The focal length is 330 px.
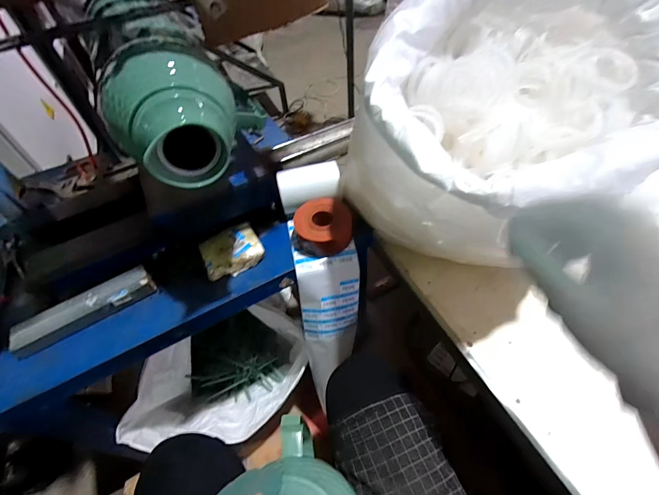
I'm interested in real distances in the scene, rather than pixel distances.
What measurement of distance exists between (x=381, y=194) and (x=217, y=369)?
0.767 metres

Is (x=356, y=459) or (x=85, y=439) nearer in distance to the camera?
(x=356, y=459)

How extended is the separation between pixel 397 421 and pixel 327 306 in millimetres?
228

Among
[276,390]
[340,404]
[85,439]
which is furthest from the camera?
[85,439]

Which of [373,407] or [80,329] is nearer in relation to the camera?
[373,407]

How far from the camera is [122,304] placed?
0.525 metres

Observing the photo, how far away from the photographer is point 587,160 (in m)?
0.346

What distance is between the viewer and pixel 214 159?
0.369 m

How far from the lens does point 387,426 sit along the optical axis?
0.423 m

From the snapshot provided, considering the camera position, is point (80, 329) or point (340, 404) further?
point (340, 404)

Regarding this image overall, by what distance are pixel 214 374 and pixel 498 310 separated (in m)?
0.783

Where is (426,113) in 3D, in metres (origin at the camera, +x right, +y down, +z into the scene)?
(0.123, -0.170, 0.420)

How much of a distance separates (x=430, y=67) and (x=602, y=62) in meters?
0.198

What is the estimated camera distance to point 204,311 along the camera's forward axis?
0.521 meters

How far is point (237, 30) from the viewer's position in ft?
1.676

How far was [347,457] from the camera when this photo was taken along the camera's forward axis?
433mm

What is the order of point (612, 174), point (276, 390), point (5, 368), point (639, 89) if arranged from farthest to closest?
point (276, 390), point (5, 368), point (639, 89), point (612, 174)

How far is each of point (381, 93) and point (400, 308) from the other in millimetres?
845

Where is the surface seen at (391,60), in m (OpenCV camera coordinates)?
(0.072, -0.217, 0.383)

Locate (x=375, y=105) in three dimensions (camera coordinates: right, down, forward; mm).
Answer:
(50, -153, 356)

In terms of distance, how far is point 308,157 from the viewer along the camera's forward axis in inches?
25.73

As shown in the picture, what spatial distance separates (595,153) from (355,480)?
0.466 meters

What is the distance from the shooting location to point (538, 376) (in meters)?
0.484
